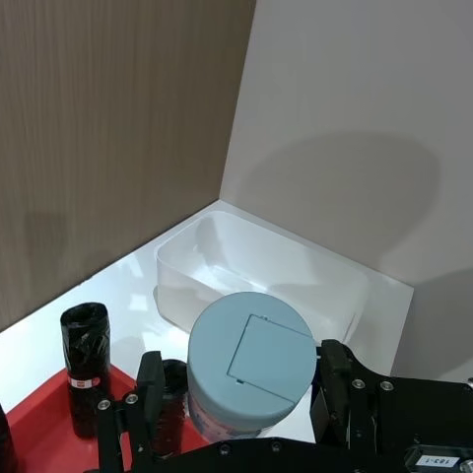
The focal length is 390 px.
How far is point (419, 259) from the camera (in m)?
0.778
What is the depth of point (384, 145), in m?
0.728
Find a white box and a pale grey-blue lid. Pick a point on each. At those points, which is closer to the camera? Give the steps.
White box: at (223, 255), depth ~ 74.0 cm
Pale grey-blue lid: at (251, 354), depth ~ 16.8 cm
Compare the depths: 16.8 < 74.0
Closer: pale grey-blue lid
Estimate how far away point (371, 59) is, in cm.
68.4
